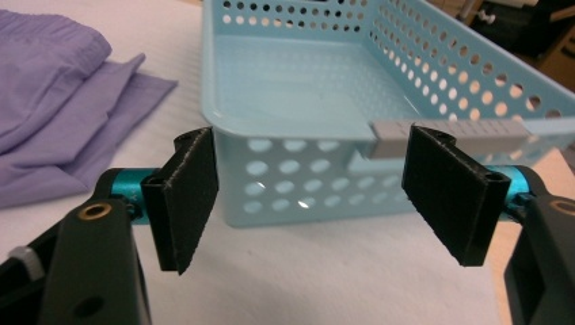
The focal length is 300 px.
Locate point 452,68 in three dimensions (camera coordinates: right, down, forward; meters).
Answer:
(0.140, -0.080, 0.249)

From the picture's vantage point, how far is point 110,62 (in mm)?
273

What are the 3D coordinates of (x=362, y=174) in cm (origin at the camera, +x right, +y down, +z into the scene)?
(3.7, 0.6, 14.6)

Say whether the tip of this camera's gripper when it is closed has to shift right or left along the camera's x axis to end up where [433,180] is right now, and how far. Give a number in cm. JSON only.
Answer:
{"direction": "right", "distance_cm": 3.6}

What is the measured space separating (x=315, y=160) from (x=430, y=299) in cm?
10.1

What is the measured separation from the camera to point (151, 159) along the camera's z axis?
198 millimetres

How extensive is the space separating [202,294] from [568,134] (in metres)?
0.203

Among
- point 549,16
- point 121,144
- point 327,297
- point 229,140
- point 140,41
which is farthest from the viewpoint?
point 549,16

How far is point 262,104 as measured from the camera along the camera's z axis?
0.263 metres

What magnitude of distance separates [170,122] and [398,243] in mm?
183

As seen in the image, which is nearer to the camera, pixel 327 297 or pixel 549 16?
pixel 327 297

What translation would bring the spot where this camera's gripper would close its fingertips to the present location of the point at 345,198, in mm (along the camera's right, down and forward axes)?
(24, 14, 53)

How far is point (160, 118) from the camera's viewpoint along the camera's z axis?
230 mm

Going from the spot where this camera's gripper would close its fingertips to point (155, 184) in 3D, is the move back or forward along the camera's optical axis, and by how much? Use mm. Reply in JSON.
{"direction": "back", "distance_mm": 43}

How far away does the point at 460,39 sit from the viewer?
0.242 m

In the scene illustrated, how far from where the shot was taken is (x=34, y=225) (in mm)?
154

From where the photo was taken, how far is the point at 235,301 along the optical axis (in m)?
0.140

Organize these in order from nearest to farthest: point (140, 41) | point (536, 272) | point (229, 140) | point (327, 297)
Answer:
point (536, 272), point (229, 140), point (327, 297), point (140, 41)

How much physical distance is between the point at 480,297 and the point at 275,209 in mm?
120

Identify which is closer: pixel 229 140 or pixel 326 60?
pixel 229 140

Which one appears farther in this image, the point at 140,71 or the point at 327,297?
the point at 140,71

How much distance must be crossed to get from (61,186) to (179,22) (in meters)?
0.280

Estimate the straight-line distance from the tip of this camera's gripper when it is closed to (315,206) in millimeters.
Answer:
57

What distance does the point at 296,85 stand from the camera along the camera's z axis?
0.965ft

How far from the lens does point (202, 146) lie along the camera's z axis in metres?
0.091

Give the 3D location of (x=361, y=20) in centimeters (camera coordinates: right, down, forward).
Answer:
(9.3, -17.7, 36.7)

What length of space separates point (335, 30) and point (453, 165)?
1.098ft
